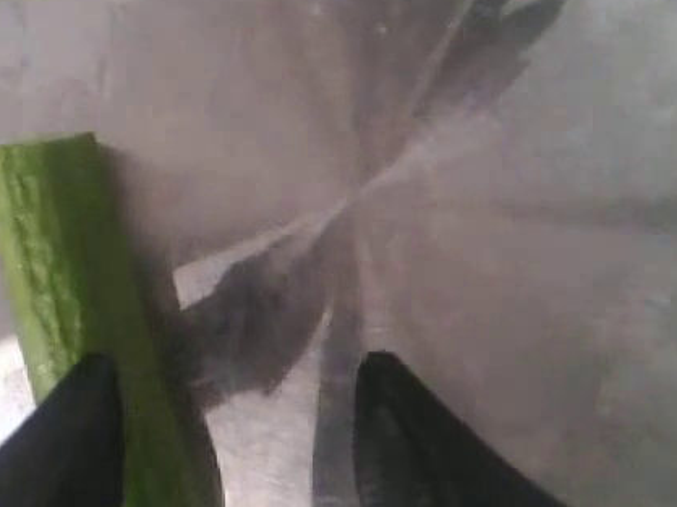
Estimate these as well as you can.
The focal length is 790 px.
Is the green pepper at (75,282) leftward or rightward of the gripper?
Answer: Left.
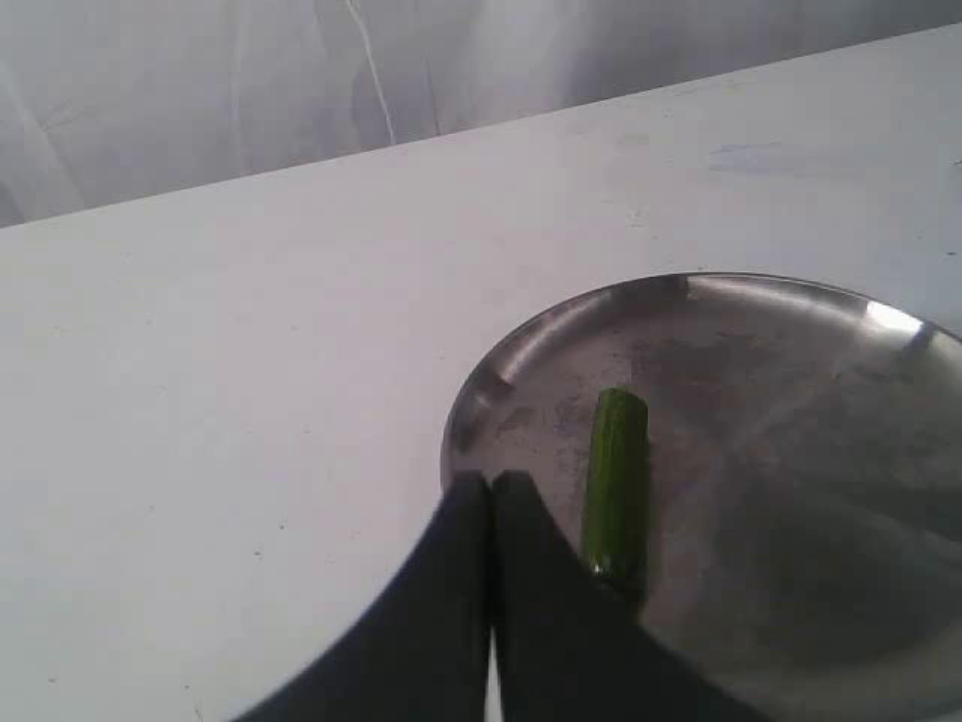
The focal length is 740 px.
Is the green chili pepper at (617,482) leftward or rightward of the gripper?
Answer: Right.
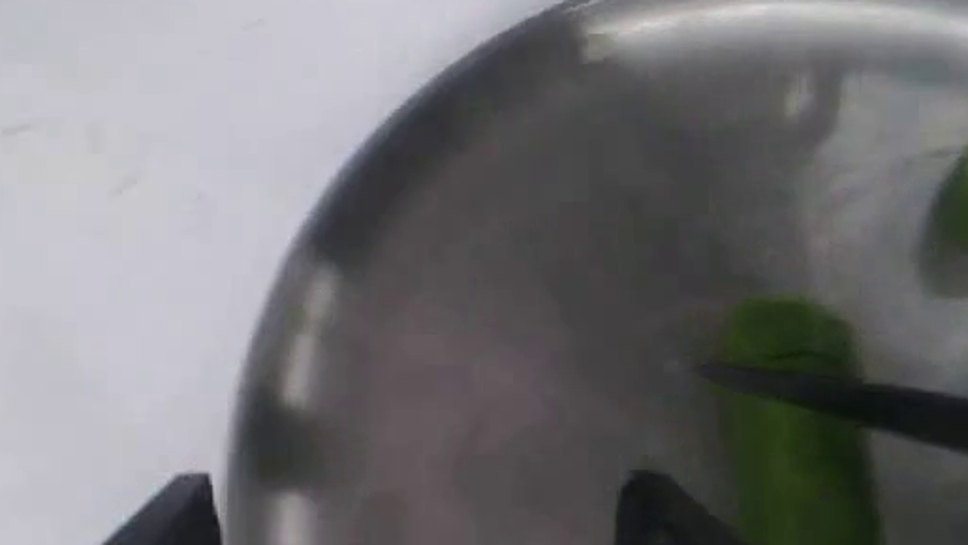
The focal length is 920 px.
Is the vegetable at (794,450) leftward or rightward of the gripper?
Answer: Right.
